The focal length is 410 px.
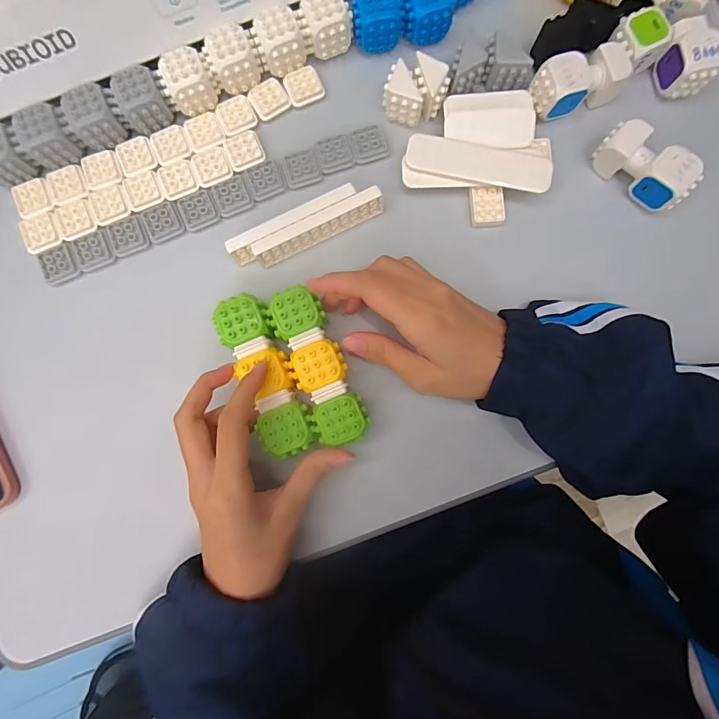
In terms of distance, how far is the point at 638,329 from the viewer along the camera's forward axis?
259 millimetres

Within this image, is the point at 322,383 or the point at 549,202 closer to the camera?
the point at 322,383

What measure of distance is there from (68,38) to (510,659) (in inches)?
18.76

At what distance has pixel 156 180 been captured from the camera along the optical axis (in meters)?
0.315

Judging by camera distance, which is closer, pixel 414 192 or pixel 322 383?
pixel 322 383

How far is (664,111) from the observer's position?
1.063 feet

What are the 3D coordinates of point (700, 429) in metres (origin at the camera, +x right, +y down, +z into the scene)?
(0.215, 0.044, 0.257)

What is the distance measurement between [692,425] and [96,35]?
47.4 centimetres

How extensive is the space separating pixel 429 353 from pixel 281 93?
239mm

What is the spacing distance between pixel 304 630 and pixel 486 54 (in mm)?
429

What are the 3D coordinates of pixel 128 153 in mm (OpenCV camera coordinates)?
(-179, -160, 316)

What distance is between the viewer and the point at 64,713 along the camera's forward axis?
582mm

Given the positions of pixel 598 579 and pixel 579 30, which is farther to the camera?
pixel 579 30

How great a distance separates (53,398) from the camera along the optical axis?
1.086 feet

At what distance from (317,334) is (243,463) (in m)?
0.096

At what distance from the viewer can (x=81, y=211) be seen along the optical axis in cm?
31.4

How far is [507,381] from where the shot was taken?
256 mm

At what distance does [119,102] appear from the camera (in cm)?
29.5

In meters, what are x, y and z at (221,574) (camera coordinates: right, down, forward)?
(-0.086, 0.134, 0.254)

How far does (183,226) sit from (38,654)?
333mm

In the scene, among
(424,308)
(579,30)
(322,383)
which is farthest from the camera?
(579,30)

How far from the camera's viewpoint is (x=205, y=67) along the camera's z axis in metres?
0.297

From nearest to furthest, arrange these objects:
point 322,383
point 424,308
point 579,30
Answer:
point 424,308
point 322,383
point 579,30
